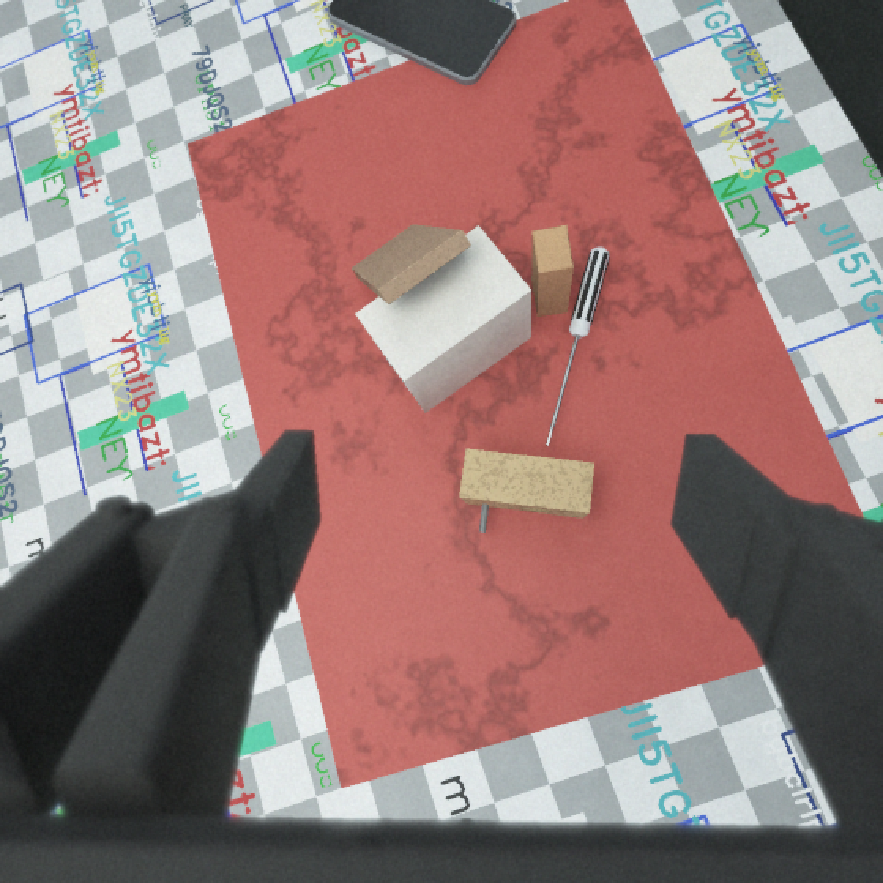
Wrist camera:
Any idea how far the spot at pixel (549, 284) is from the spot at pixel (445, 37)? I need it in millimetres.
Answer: 251 millimetres.
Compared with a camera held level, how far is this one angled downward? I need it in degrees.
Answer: 76°.
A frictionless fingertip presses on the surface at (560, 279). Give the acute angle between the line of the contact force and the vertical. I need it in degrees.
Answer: 90°.
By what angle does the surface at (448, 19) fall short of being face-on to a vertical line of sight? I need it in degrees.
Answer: 0°.
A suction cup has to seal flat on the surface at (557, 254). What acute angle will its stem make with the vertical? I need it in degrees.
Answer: 0°.
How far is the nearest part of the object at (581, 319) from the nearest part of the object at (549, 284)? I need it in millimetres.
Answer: 4 millimetres.
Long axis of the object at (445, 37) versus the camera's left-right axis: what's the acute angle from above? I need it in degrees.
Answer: 33°.
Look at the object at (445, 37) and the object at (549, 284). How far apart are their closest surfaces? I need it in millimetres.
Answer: 174 millimetres.
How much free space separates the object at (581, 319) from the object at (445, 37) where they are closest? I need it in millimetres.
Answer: 173 millimetres.
